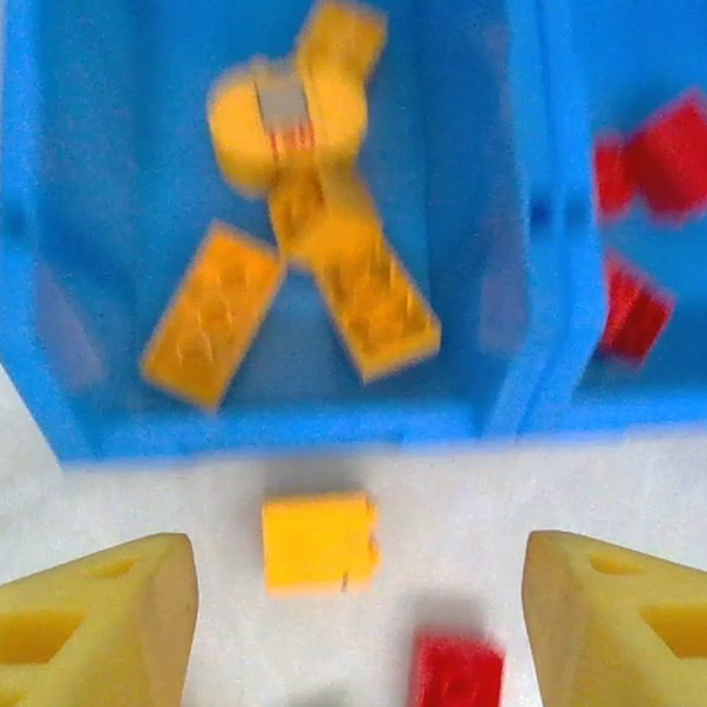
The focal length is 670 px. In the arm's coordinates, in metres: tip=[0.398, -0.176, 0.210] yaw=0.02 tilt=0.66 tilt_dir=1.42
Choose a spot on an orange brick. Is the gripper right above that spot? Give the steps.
Orange brick: pixel (321, 540)
Going straight down, the gripper lands at: (297, 487)
Offset right in the picture ~ 0.007 m
Offset up in the picture ~ -0.017 m
Picture right, in the arm's axes = (cos(yaw), sin(yaw)) = (cos(0.02), sin(0.02)) = (1.000, 0.020)
Picture up, in the arm's axes = (-sin(yaw), cos(yaw)) = (-0.020, 1.000)
Move = offset right * picture right + offset up * picture up = 0.007 * (1.000, 0.020) + (-0.017) * (-0.020, 1.000) = (0.007, -0.017) m
Goal = tip + move = (0.398, -0.176) + (0.007, -0.017) = (0.405, -0.193) m
Distance to move = sqrt(0.007**2 + (-0.017)**2) = 0.018 m
Lined up (within 0.02 m)? 0.018 < 0.02, so yes
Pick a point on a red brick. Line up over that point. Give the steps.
Red brick: pixel (457, 680)
Going straight down, the gripper lands at: (297, 487)
Offset right in the picture ~ 0.061 m
Offset up in the picture ~ -0.071 m
Picture right, in the arm's axes = (cos(yaw), sin(yaw)) = (cos(0.02), sin(0.02)) = (1.000, 0.020)
Picture up, in the arm's axes = (-sin(yaw), cos(yaw)) = (-0.020, 1.000)
Move = offset right * picture right + offset up * picture up = 0.061 * (1.000, 0.020) + (-0.071) * (-0.020, 1.000) = (0.062, -0.070) m
Goal = tip + move = (0.398, -0.176) + (0.062, -0.070) = (0.460, -0.246) m
Distance to move = sqrt(0.062**2 + (-0.070)**2) = 0.094 m
Already lined up (within 0.02 m)? 0.094 >= 0.02, so no
